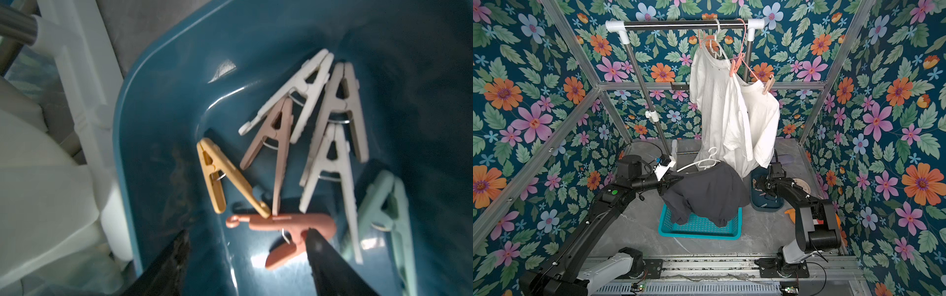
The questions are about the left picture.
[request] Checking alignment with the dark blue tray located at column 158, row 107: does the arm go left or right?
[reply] left
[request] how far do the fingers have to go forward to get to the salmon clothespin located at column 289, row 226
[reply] 2.0 centimetres
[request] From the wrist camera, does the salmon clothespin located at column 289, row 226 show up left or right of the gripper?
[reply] right
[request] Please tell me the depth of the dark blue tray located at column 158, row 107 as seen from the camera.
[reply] 11.5 centimetres
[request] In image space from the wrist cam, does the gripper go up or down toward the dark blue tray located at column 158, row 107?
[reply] up
